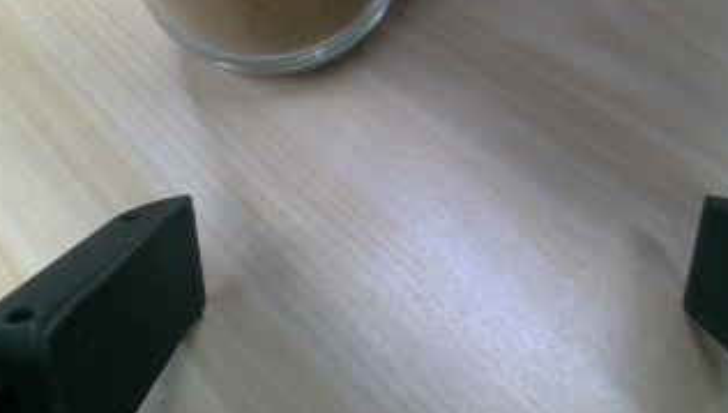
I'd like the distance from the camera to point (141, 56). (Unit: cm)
16.8
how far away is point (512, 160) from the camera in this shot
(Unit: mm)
144
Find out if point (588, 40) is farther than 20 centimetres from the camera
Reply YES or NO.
NO
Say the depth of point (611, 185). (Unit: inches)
5.4
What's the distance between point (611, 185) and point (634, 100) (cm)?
3.1
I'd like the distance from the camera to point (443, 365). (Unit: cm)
12.5
